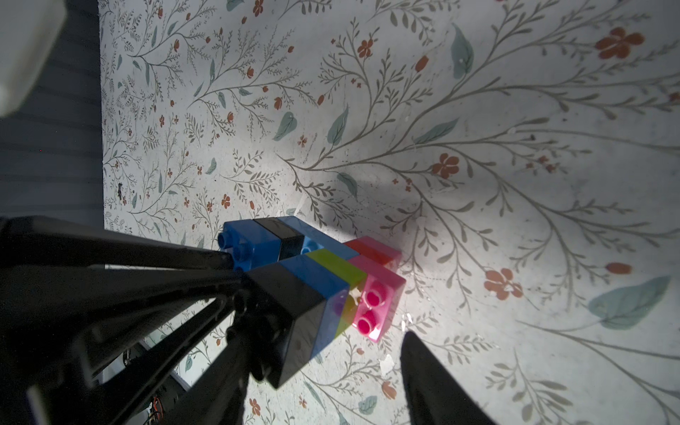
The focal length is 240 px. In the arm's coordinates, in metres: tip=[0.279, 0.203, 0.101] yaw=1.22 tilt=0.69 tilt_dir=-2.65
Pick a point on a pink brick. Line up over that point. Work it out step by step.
Pink brick: at (375, 294)
Where the gripper would land: (366, 310)
Offset right in the image ≈ 0.005 m
Offset up in the image ≈ 0.008 m
Image right, in the arm's axes = (cos(yaw), sin(yaw)) = (cos(1.22), sin(1.22)) = (0.344, 0.939)
Image up, in the arm's axes = (-sin(yaw), cos(yaw)) = (-0.939, 0.344)
Move = offset right × image right + offset up × image up = 0.005 × (0.344, 0.939) + 0.008 × (-0.939, 0.344) = (-0.006, 0.007) m
New position = tip + move = (0.279, 0.203) + (-0.006, 0.007) = (0.273, 0.210) m
Length of the move = √((-0.006)² + 0.007²) = 0.009 m
Lined up to begin with (within 0.02 m)? 0.009 < 0.02, so yes
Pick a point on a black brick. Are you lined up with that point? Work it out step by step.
Black brick: at (295, 320)
Where the gripper would land: (366, 310)
Offset right in the image ≈ -0.004 m
Offset up in the image ≈ 0.014 m (as if seen from straight overhead; perspective puts the point's pixel below the landing spot)
Image right, in the arm's axes = (cos(yaw), sin(yaw)) = (cos(1.22), sin(1.22)) = (0.344, 0.939)
Image up, in the arm's axes = (-sin(yaw), cos(yaw)) = (-0.939, 0.344)
Move = offset right × image right + offset up × image up = -0.004 × (0.344, 0.939) + 0.014 × (-0.939, 0.344) = (-0.015, 0.001) m
New position = tip + move = (0.279, 0.203) + (-0.015, 0.001) = (0.264, 0.204) m
Length of the move = √((-0.015)² + 0.001²) = 0.015 m
Lined up (within 0.02 m)? 0.015 < 0.02, so yes
